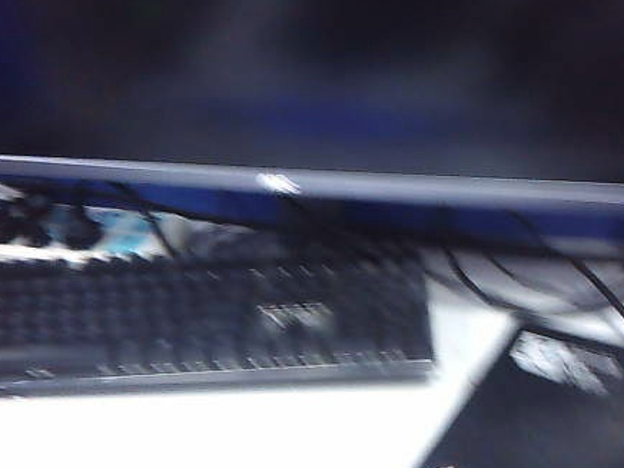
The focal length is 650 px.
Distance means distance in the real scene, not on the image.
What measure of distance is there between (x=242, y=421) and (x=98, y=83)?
0.261 meters

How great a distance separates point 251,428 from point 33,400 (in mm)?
173

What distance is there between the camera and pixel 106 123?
0.487 meters

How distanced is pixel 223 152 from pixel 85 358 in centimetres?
18.3

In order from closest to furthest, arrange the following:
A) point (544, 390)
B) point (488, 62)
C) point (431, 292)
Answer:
point (488, 62) < point (544, 390) < point (431, 292)

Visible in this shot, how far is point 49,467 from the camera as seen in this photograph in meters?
0.453

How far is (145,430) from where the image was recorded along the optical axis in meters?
0.475

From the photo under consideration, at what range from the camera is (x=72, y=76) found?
47.1 cm

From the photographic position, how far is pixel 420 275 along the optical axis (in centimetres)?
53.4

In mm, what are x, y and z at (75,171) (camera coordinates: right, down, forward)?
(-181, -48, 515)

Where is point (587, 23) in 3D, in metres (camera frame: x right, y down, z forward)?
(0.162, -0.124, 0.377)

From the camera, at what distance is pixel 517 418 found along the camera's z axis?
0.451 m

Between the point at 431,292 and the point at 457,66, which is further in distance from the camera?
the point at 431,292

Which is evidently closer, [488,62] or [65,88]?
[488,62]

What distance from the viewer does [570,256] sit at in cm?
59.9

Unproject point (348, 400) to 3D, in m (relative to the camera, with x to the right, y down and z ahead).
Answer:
(0.027, 0.124, 0.482)

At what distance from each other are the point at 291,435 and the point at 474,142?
0.240 m

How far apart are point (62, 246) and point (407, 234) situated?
0.313m

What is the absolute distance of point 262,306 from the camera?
518mm

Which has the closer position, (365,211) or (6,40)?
(6,40)

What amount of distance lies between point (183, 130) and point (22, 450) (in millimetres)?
250

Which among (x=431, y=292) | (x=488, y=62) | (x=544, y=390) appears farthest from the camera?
(x=431, y=292)

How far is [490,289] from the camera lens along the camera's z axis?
581 millimetres
